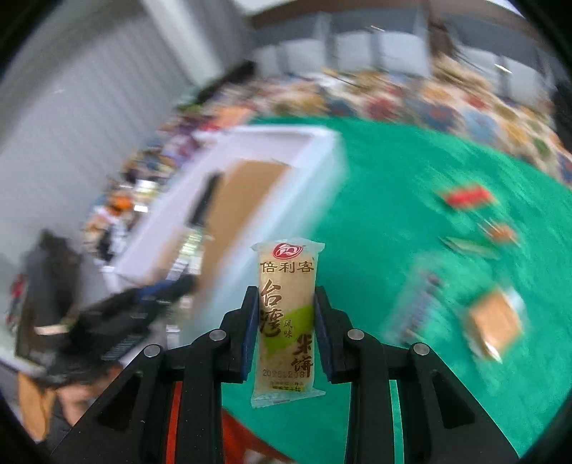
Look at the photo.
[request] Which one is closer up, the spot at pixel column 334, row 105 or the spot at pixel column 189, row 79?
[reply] the spot at pixel column 334, row 105
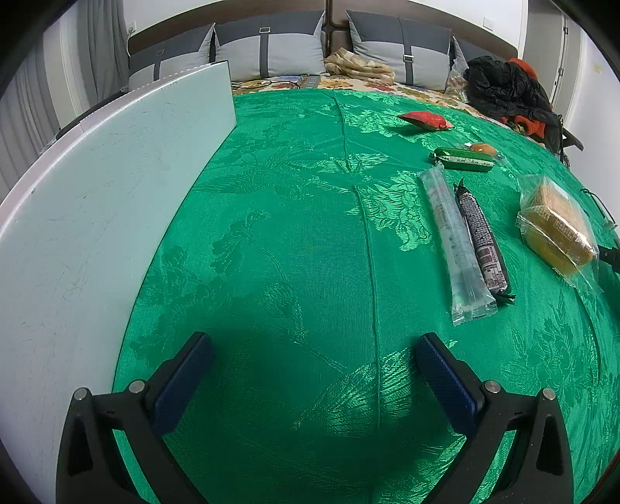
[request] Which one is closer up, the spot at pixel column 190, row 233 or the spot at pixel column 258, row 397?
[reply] the spot at pixel column 258, row 397
